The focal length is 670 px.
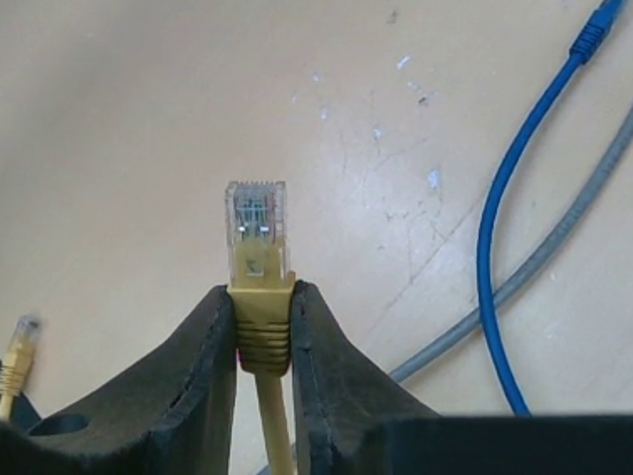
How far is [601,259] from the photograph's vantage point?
0.286 metres

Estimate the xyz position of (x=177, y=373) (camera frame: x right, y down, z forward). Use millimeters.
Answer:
(-20, 19, 94)

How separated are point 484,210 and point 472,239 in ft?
0.054

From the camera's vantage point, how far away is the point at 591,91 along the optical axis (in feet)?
1.005

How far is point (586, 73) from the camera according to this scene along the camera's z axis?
1.016 feet

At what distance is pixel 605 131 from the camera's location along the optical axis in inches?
11.79

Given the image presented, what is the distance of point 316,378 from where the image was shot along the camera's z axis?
0.093 meters

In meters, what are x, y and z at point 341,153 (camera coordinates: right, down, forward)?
(0.013, -0.043, 0.339)

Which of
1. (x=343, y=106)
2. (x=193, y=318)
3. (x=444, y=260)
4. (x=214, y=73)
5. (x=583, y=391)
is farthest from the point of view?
(x=214, y=73)

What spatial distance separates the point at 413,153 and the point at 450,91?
0.120 feet

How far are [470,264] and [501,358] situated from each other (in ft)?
0.150

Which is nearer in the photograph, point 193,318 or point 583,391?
point 193,318

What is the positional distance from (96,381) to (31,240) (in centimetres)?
10.1

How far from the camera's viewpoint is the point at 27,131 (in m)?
0.416

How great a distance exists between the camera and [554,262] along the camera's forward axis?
11.50 inches

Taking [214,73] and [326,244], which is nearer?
[326,244]

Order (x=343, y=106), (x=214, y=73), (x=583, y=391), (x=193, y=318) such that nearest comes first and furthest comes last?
(x=193, y=318), (x=583, y=391), (x=343, y=106), (x=214, y=73)

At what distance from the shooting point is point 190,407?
0.270 feet

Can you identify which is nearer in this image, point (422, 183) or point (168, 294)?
point (422, 183)

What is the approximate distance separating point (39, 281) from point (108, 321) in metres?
0.057

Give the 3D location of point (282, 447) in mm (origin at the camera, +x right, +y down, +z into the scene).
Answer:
(-8, 50, 158)

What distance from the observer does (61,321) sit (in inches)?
14.47
